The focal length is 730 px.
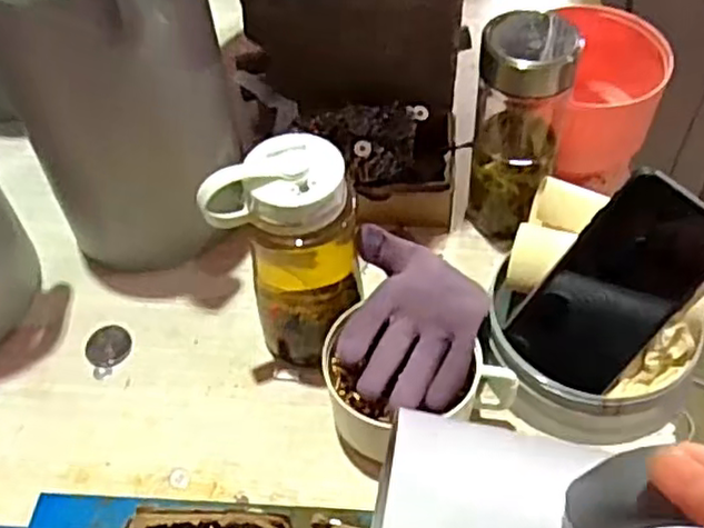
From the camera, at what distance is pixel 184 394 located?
586mm

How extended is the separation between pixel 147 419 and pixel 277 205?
8.99 inches

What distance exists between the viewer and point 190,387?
0.590m

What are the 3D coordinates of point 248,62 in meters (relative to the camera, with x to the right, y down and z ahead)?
(-0.099, -0.193, 0.700)

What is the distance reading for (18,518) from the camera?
51.4 cm

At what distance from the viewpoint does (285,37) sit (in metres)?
0.665

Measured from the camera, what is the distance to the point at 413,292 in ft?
1.745

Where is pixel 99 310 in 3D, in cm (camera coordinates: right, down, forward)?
(-21.7, 4.0, 63.7)

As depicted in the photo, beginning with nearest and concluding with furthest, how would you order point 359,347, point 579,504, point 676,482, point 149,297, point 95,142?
point 676,482 < point 579,504 < point 359,347 < point 95,142 < point 149,297

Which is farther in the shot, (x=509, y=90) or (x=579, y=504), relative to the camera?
(x=509, y=90)

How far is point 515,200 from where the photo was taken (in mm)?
633

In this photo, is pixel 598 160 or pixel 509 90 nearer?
pixel 509 90

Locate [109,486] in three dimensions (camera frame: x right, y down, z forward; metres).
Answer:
(-0.177, 0.162, 0.543)

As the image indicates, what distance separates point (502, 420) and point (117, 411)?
0.983 feet

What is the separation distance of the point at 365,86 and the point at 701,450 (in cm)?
54.4

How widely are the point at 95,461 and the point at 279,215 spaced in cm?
24.9

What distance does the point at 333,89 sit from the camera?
0.703m

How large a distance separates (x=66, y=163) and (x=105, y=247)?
88 millimetres

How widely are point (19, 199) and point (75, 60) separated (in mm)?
257

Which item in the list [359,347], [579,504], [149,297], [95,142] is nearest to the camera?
[579,504]

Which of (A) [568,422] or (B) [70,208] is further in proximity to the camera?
(B) [70,208]

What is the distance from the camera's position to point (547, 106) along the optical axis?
56.6cm

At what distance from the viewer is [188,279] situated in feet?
2.150
